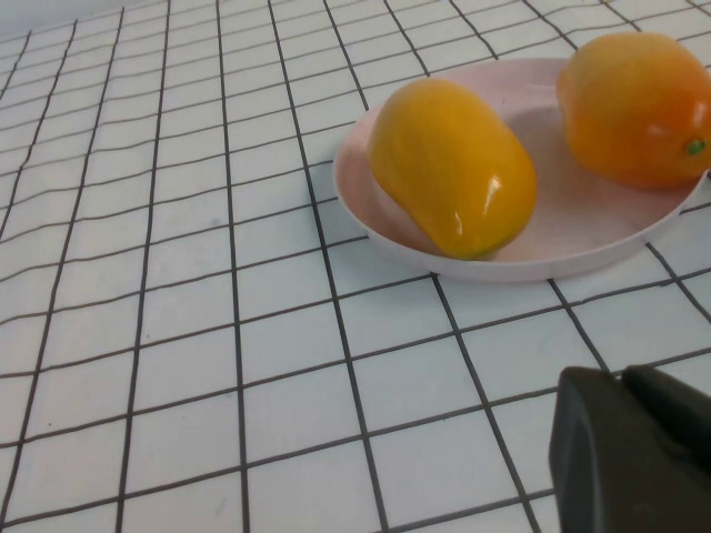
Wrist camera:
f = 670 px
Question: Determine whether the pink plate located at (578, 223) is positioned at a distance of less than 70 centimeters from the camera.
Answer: yes

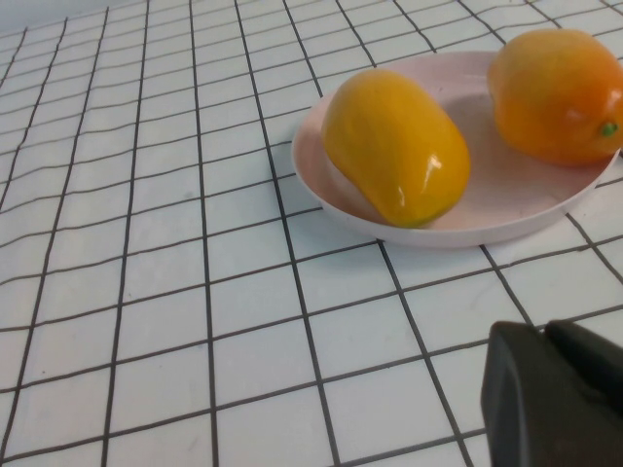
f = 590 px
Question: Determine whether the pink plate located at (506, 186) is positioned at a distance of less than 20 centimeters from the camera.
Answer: no

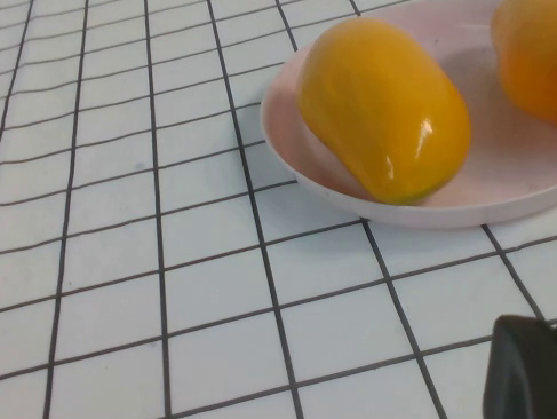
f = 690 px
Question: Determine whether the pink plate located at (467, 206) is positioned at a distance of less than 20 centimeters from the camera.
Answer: no

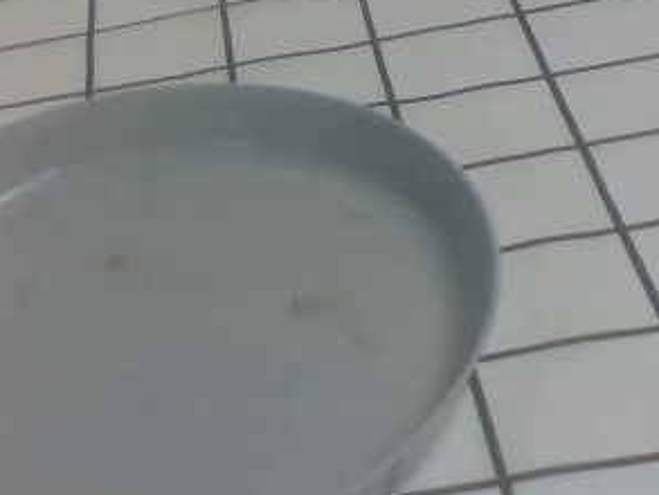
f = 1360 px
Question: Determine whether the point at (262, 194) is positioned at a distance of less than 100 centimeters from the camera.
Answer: yes

